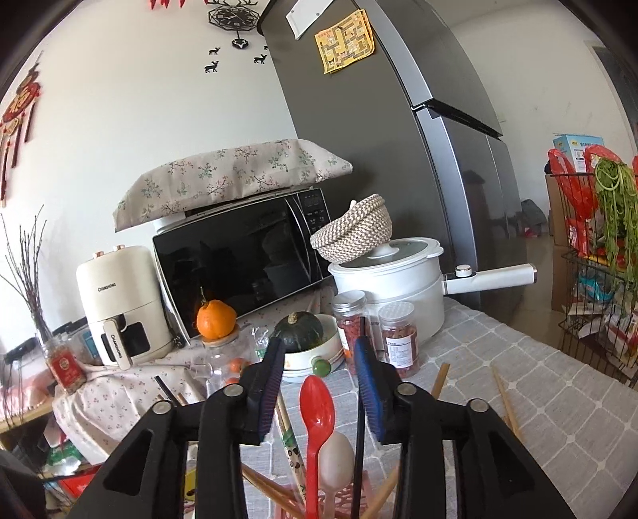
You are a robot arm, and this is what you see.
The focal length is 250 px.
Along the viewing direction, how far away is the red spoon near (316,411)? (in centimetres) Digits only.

13.4

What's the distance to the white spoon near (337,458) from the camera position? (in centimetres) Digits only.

14.7

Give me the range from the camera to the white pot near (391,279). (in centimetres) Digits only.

39.9

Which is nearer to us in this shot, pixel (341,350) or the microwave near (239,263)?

pixel (341,350)

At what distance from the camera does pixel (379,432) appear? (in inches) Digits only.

2.6

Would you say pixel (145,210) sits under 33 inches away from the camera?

Yes.

